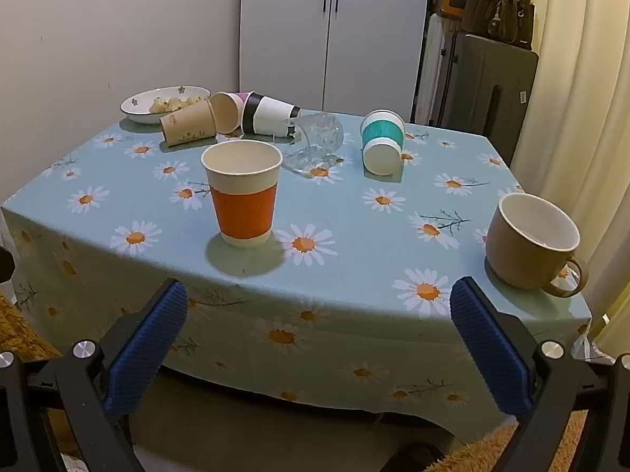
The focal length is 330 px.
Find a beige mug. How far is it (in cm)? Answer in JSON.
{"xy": [514, 253], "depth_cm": 26.3}
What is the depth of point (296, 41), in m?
1.655
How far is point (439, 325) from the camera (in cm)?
25.9
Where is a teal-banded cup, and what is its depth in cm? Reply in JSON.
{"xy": [381, 127], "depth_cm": 47.1}
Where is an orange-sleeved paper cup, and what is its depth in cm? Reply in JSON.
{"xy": [230, 178], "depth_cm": 27.1}
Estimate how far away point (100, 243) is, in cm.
30.1
